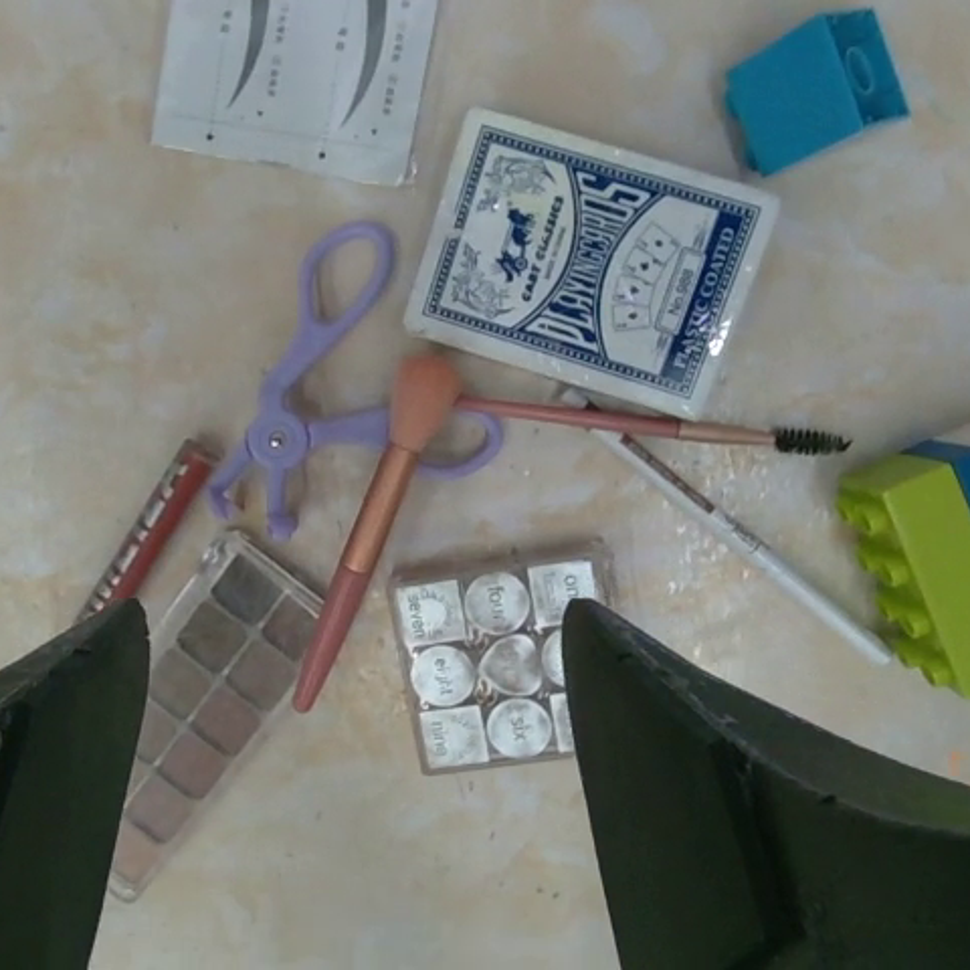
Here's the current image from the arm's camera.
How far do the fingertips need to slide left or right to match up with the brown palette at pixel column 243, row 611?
Left: 4.0 cm.
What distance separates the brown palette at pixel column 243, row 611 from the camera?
28.7 cm.
